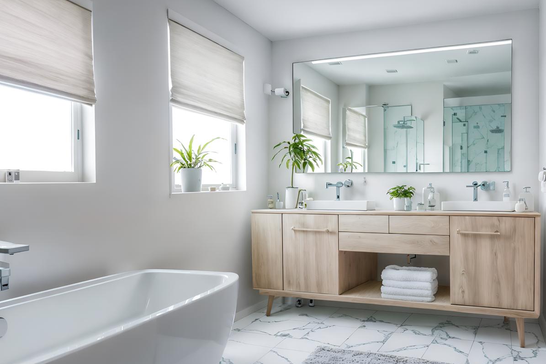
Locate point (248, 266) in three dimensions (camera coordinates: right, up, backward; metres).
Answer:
(-0.20, -0.70, -3.99)

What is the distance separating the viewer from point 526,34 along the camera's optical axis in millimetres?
3624

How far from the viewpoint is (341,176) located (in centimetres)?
419

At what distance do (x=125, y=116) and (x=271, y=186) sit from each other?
1899mm

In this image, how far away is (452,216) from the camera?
323 centimetres

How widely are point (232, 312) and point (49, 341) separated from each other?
0.79 m

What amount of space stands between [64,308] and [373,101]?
9.42 ft

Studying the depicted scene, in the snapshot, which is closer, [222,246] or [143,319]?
[143,319]

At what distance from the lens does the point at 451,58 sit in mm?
3811

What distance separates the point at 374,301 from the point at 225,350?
1123 mm

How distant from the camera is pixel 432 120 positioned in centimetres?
382

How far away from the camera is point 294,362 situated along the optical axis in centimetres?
279

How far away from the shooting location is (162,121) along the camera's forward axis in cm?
302

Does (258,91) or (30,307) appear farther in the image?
(258,91)

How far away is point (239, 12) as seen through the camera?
3.73 metres

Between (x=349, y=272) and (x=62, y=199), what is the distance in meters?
2.19

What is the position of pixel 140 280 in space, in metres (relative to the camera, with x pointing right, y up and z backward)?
(-0.71, -0.52, -2.58)

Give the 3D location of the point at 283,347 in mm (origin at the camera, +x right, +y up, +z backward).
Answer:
(69, -1049, -3065)

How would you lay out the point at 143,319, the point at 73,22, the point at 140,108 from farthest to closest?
the point at 140,108 > the point at 73,22 > the point at 143,319

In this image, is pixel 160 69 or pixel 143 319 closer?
pixel 143 319

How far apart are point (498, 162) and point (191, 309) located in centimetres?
273

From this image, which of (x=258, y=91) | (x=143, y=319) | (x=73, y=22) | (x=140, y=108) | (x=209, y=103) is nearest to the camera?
(x=143, y=319)

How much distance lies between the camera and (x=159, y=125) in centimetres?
300
